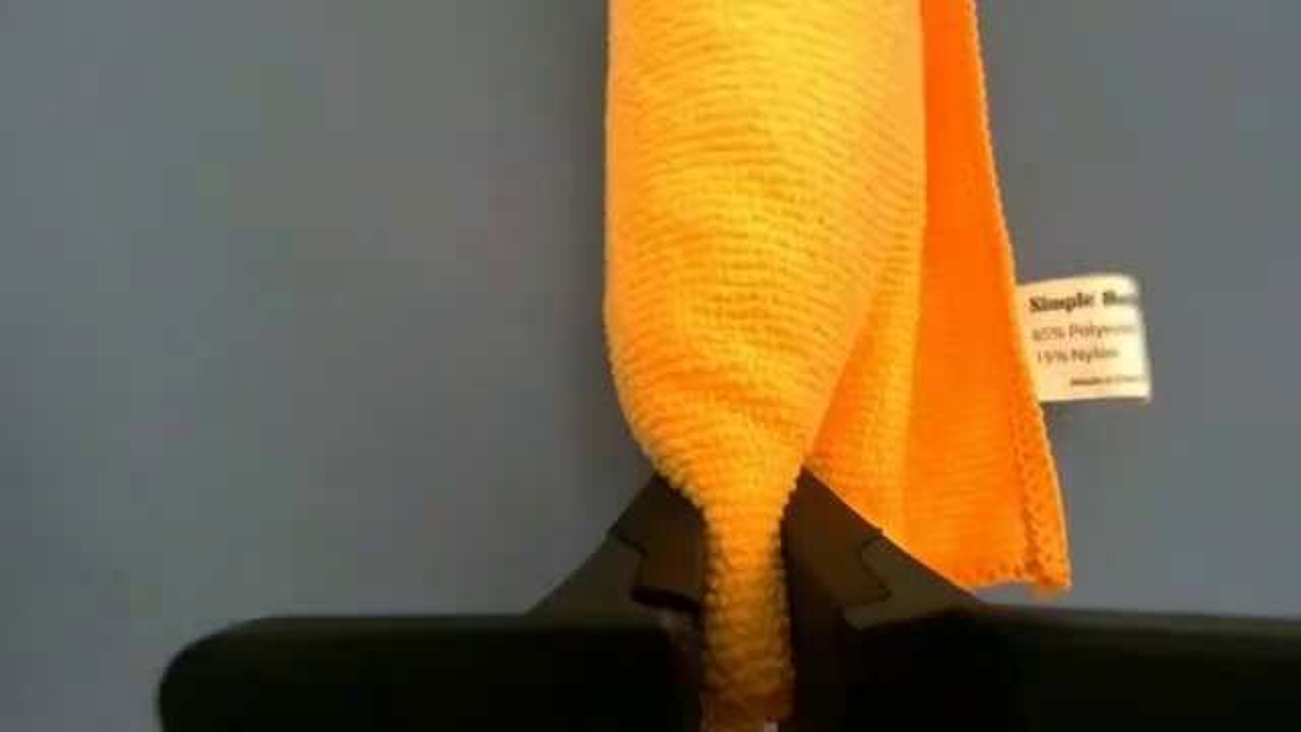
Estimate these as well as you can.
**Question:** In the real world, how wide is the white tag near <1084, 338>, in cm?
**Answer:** around 2.2 cm

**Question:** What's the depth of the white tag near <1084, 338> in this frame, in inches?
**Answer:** around 4.7 in

